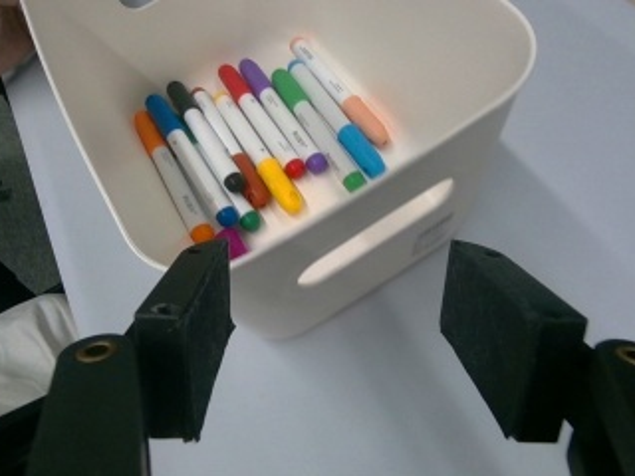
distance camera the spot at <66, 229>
approx. 338 millimeters
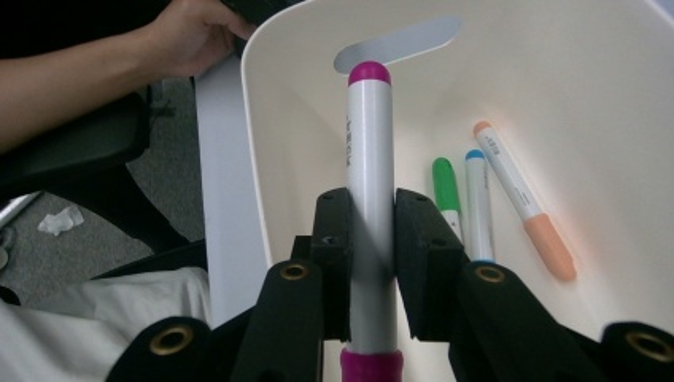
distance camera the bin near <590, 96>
approx. 199 millimeters
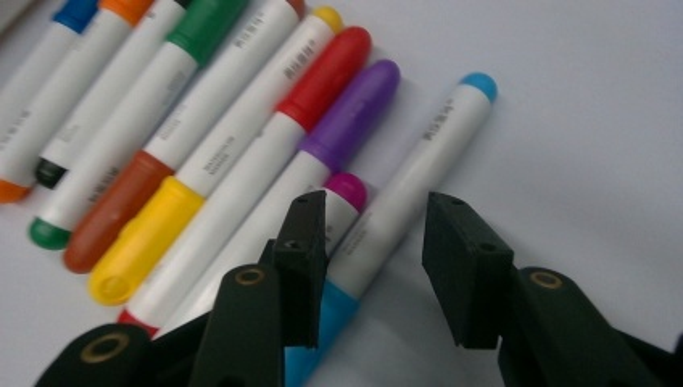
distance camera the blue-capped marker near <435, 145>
approx. 123 millimeters
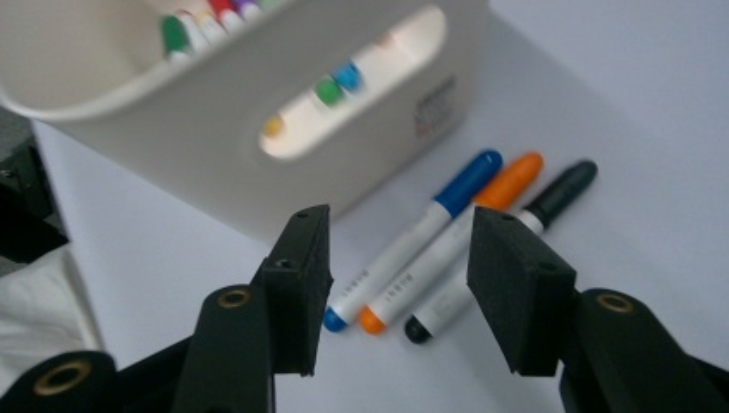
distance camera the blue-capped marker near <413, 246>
approx. 202 millimeters
